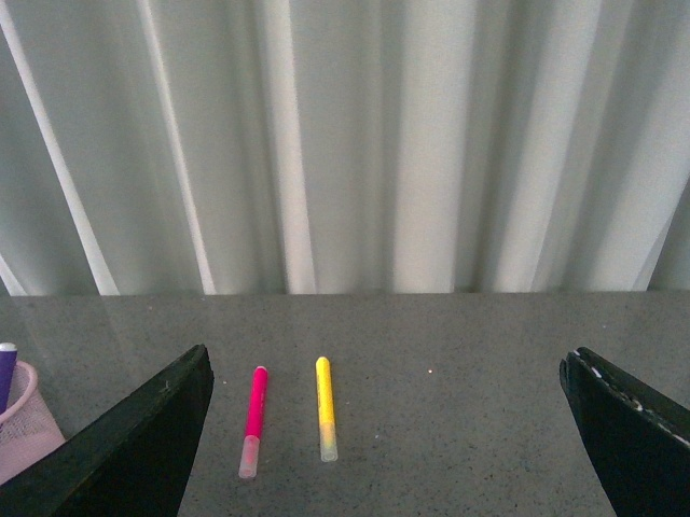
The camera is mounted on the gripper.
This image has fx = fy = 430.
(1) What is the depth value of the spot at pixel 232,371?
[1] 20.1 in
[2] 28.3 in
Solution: [1] 20.1 in
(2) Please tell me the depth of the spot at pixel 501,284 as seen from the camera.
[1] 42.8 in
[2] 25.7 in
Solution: [2] 25.7 in
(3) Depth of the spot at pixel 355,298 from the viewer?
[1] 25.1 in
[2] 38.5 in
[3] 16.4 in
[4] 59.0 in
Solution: [1] 25.1 in
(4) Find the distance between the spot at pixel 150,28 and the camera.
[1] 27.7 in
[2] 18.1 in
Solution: [2] 18.1 in
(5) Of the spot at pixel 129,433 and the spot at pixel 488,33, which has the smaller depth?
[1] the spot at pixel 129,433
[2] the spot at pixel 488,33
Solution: [1] the spot at pixel 129,433
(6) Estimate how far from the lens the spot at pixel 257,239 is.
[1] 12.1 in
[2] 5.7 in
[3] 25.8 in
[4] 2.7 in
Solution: [3] 25.8 in
